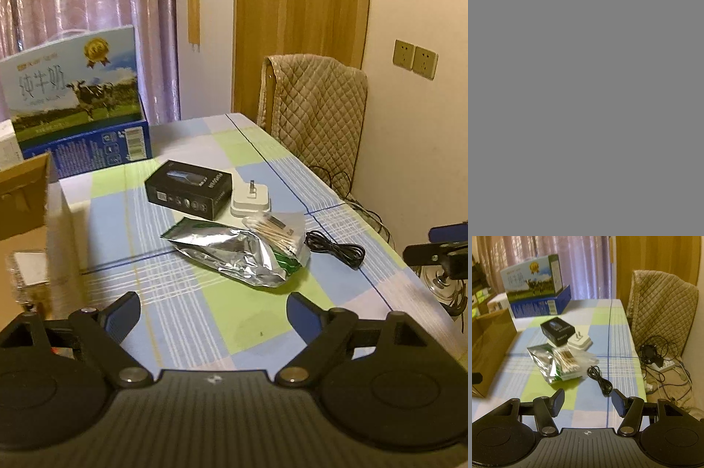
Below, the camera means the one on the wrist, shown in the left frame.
How far is the silver foil bag at pixel 233,256 from me, looking through this camera? Answer: It's 349 mm away.
Which is closer to where the photo was taken from, the quilted cover at pixel 313,106 or the black box at pixel 189,188? Answer: The black box is in front.
How far away from the viewer does point 190,106 sit? Answer: It's about 1229 mm away.
Length of the straight line joining the blue-and-white milk carton box at pixel 75,100 and the white plug adapter at pixel 251,202? Answer: About 381 mm.
Tell me how far into the scene the white plug adapter at pixel 251,202 sits, measured from the camera. Answer: About 426 mm.
